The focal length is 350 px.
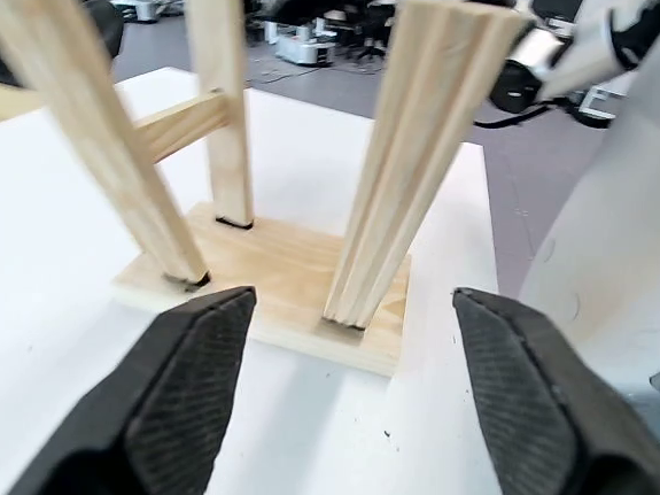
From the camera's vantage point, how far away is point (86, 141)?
0.182m

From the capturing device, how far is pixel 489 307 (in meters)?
0.076

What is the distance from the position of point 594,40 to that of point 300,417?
415mm

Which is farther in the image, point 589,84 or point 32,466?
point 589,84

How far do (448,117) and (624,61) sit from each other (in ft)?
1.013

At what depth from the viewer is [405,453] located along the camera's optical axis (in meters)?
0.230

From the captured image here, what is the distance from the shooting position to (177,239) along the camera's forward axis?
241mm

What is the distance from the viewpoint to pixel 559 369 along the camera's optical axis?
0.056 m

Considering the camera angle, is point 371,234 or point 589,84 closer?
point 371,234

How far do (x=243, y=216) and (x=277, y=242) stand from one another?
0.132ft

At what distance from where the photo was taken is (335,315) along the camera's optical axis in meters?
0.243

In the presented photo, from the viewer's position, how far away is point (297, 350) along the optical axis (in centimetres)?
28.6

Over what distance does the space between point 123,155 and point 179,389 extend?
0.164m

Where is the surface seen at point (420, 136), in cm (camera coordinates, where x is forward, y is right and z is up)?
(12.9, 3.4, 4.1)

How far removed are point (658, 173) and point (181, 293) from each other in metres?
0.326

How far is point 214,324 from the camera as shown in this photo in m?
0.075

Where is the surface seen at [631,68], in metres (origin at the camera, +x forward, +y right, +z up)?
(0.307, 0.272, 0.162)

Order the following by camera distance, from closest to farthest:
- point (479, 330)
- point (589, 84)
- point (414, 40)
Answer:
point (479, 330) < point (414, 40) < point (589, 84)

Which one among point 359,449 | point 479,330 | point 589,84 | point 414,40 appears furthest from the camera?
point 589,84

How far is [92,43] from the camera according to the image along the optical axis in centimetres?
15.3

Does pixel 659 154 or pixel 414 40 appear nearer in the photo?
pixel 414 40

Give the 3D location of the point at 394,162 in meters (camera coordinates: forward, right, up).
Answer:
(0.140, 0.026, 0.034)
